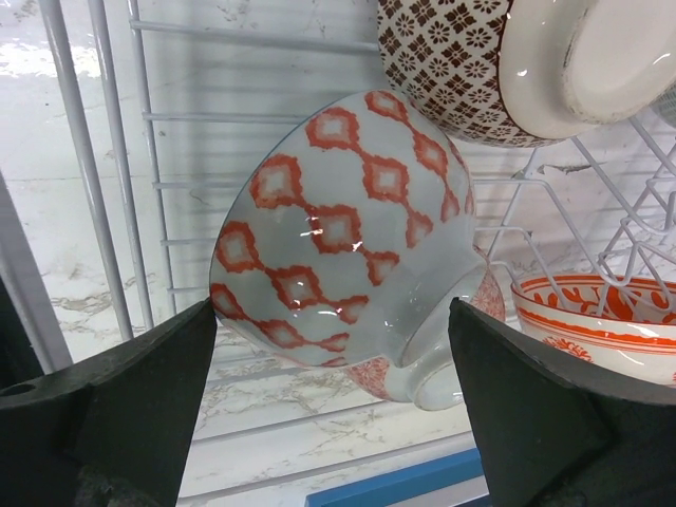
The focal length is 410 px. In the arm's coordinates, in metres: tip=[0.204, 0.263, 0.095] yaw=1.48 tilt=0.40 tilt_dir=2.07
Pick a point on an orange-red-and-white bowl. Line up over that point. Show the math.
Orange-red-and-white bowl: at (630, 340)
Spot straight below the gripper: (330, 312)
Error right in the image ≈ 0.140 m
Error up in the image ≈ -0.044 m
Image right, in the arm's axes = (cos(yaw), sin(yaw)) = (cos(1.48), sin(1.48)) = (0.091, 0.996)
Image up, in the arm's axes = (-sin(yaw), cos(yaw)) = (-0.996, 0.091)
Move = error right · image right + error up · image up = 0.140 · (0.091, 0.996) + (-0.044) · (-0.996, 0.091) = (0.057, 0.135) m
Target = tip + move = (0.204, 0.263) + (0.057, 0.135) = (0.261, 0.398) m
Length of the move = √(0.057² + 0.135²) = 0.147 m
Lined up before moving (within 0.02 m)? 0.147 ≥ 0.02, so no
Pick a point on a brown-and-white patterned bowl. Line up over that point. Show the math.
Brown-and-white patterned bowl: at (505, 73)
Spot straight below the gripper: (330, 312)
Error right in the image ≈ 0.057 m
Error up in the image ≈ 0.076 m
Image right, in the arm's axes = (cos(yaw), sin(yaw)) = (cos(1.48), sin(1.48)) = (0.091, 0.996)
Image up, in the arm's axes = (-sin(yaw), cos(yaw)) = (-0.996, 0.091)
Move = error right · image right + error up · image up = 0.057 · (0.091, 0.996) + 0.076 · (-0.996, 0.091) = (-0.071, 0.064) m
Target = tip + move = (0.204, 0.263) + (-0.071, 0.064) = (0.133, 0.327) m
Length of the move = √((-0.071)² + 0.064²) = 0.096 m
Lined up before moving (within 0.02 m)? 0.096 ≥ 0.02, so no
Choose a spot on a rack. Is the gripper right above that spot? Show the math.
Rack: at (656, 227)
Spot straight below the gripper: (330, 312)
Error right in the image ≈ 0.315 m
Error up in the image ≈ -0.084 m, ignoring height (the point only appears above the landing spot because of the viewpoint)
Image right, in the arm's axes = (cos(yaw), sin(yaw)) = (cos(1.48), sin(1.48)) = (0.091, 0.996)
Image up, in the arm's axes = (-sin(yaw), cos(yaw)) = (-0.996, 0.091)
Move = error right · image right + error up · image up = 0.315 · (0.091, 0.996) + (-0.084) · (-0.996, 0.091) = (0.112, 0.306) m
Target = tip + move = (0.204, 0.263) + (0.112, 0.306) = (0.316, 0.569) m
Length of the move = √(0.112² + 0.306²) = 0.326 m
Lined up (within 0.02 m)? 0.326 ≥ 0.02, so no
